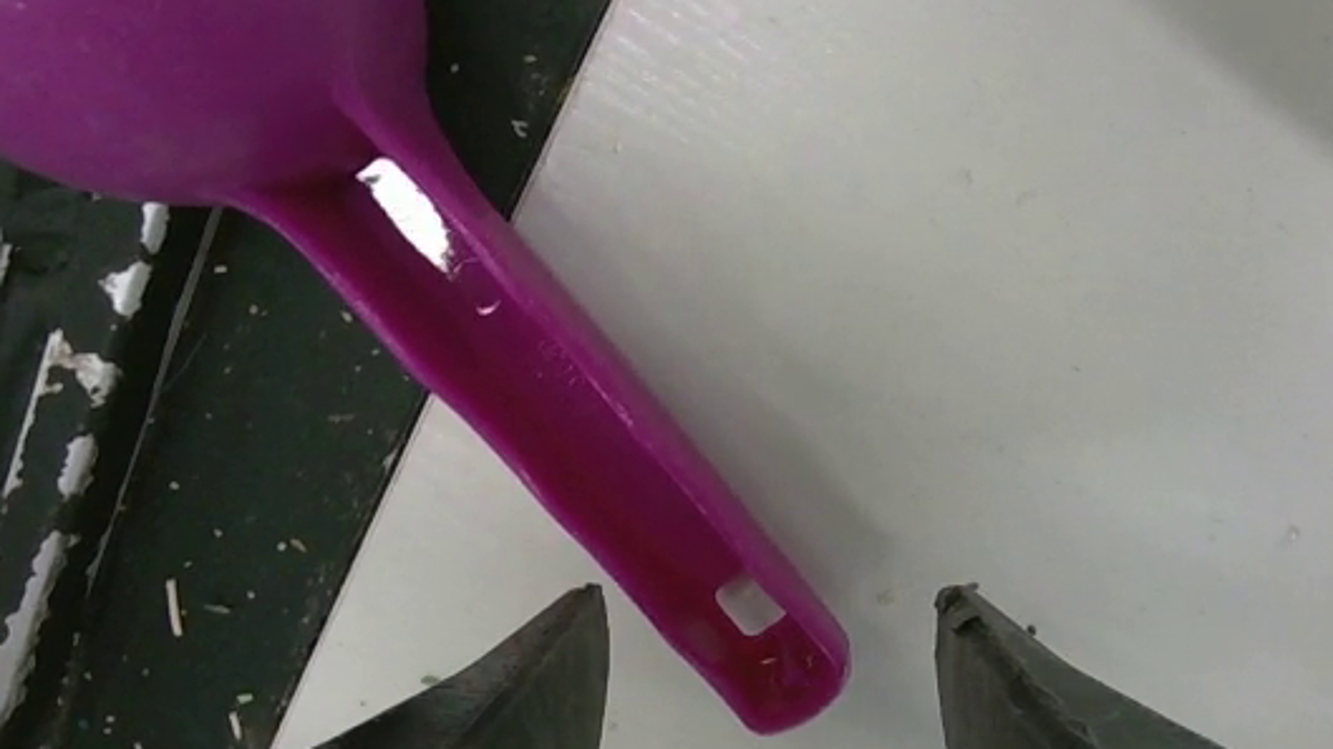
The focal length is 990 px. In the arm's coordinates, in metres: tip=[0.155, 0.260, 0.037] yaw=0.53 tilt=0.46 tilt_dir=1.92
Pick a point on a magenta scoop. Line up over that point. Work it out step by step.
Magenta scoop: pixel (192, 46)
Spot straight below the gripper: (764, 562)
Offset right in the image ≈ -0.063 m
Offset up in the image ≈ 0.078 m
Image right, in the arm's axes = (cos(yaw), sin(yaw)) = (cos(0.53), sin(0.53)) = (0.863, 0.506)
Image up, in the arm's axes = (-sin(yaw), cos(yaw)) = (-0.506, 0.863)
Move = offset right * image right + offset up * image up = -0.063 * (0.863, 0.506) + 0.078 * (-0.506, 0.863) = (-0.094, 0.035) m
Target = tip + move = (0.155, 0.260) + (-0.094, 0.035) = (0.061, 0.295) m
Distance to move = sqrt((-0.094)^2 + 0.035^2) = 0.100 m
Lined up before moving (within 0.02 m)? 0.100 >= 0.02, so no
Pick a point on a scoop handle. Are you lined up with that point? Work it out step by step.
Scoop handle: pixel (485, 324)
Spot straight below the gripper: (764, 562)
Offset right in the image ≈ -0.040 m
Offset up in the image ≈ 0.040 m
Image right, in the arm's axes = (cos(yaw), sin(yaw)) = (cos(0.53), sin(0.53)) = (0.863, 0.506)
Image up, in the arm's axes = (-sin(yaw), cos(yaw)) = (-0.506, 0.863)
Move = offset right * image right + offset up * image up = -0.040 * (0.863, 0.506) + 0.040 * (-0.506, 0.863) = (-0.055, 0.014) m
Target = tip + move = (0.155, 0.260) + (-0.055, 0.014) = (0.100, 0.274) m
Distance to move = sqrt((-0.055)^2 + 0.014^2) = 0.057 m
Lined up (within 0.02 m)? 0.057 >= 0.02, so no
